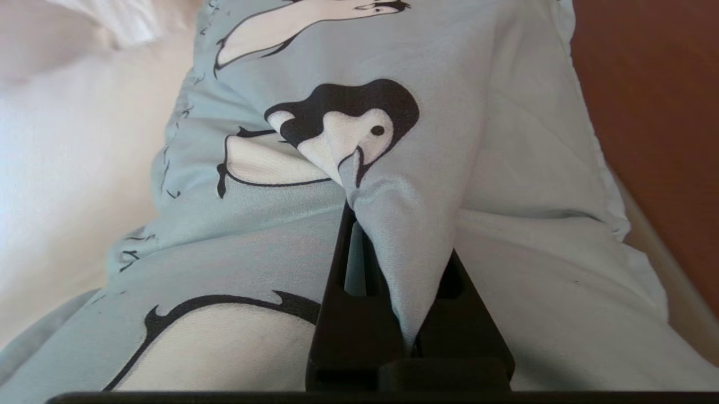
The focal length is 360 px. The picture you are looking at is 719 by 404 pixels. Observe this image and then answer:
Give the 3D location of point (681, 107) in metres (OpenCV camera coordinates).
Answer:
(0.444, -0.133, 0.494)

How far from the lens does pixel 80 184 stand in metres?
0.512

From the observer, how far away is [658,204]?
1.764 feet

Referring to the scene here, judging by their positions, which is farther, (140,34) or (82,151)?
(140,34)

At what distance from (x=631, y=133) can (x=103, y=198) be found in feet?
2.682

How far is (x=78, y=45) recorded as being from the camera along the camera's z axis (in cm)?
75.9

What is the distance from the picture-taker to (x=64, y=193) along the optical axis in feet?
1.661

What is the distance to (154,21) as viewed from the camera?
0.794 meters

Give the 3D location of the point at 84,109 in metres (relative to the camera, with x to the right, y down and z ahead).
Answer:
(-0.420, -0.144, 0.552)

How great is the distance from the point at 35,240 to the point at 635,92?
90.7cm

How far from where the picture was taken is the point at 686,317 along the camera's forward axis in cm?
49.2

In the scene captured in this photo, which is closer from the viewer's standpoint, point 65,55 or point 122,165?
point 122,165

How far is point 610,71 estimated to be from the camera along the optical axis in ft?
2.003

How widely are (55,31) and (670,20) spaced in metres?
1.086

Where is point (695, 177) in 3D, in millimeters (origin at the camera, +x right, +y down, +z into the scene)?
(451, -36, 481)

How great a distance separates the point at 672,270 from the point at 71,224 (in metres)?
0.862

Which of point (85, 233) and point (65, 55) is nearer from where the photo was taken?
point (85, 233)

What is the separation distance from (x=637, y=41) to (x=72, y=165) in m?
0.868

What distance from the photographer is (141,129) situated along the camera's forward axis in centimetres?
54.6

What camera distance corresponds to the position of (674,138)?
50.6cm

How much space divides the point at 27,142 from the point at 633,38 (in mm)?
933
